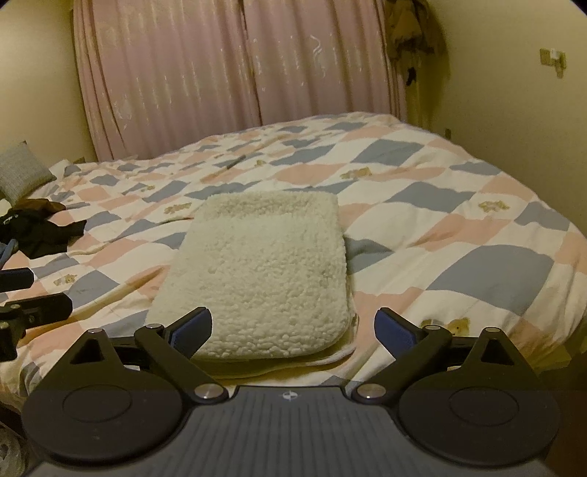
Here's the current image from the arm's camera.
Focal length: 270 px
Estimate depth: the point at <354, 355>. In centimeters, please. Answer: 25.3 centimeters
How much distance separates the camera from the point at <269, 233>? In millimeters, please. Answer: 350 millimeters
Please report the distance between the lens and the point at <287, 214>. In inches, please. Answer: 15.5 inches
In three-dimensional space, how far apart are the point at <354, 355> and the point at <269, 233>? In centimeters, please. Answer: 18.3 centimeters
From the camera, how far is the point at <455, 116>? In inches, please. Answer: 65.2 inches
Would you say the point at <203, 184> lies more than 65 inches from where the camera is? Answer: no
